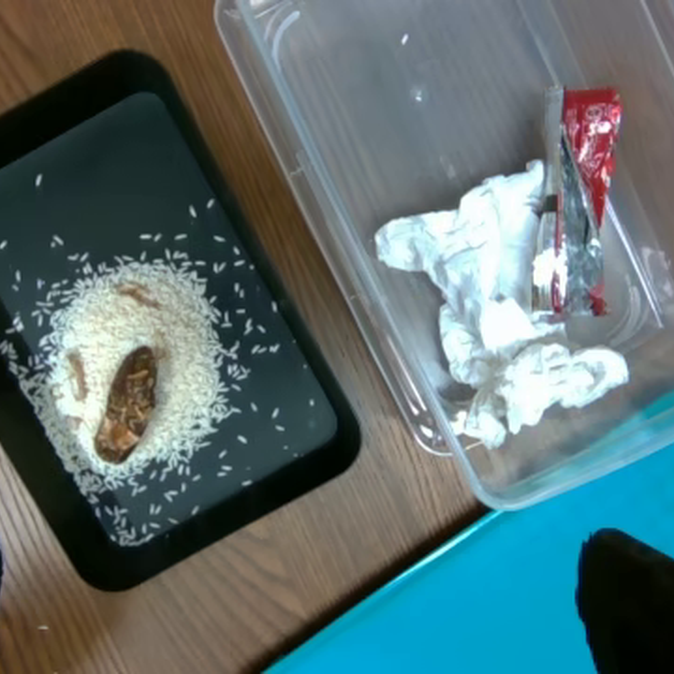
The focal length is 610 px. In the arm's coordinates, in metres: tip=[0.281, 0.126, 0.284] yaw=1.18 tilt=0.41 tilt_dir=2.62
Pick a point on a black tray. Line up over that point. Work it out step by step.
Black tray: pixel (100, 137)
Spot straight below the gripper: (264, 369)
Error right in the picture: about -0.101 m
Error up in the picture: about 0.140 m
Picture right, in the arm's axes = (cos(yaw), sin(yaw)) = (cos(1.18), sin(1.18)) = (0.381, 0.925)
Picture up, in the arm's axes = (-sin(yaw), cos(yaw)) = (-0.925, 0.381)
Move = error right * picture right + error up * picture up = -0.101 * (0.381, 0.925) + 0.140 * (-0.925, 0.381) = (-0.168, -0.040) m
New position = tip + move = (0.281, 0.126) + (-0.168, -0.040) = (0.113, 0.086) m
Distance to move = sqrt((-0.168)^2 + (-0.040)^2) = 0.173 m
Lined up to begin with (within 0.02 m)? 0.173 >= 0.02, so no
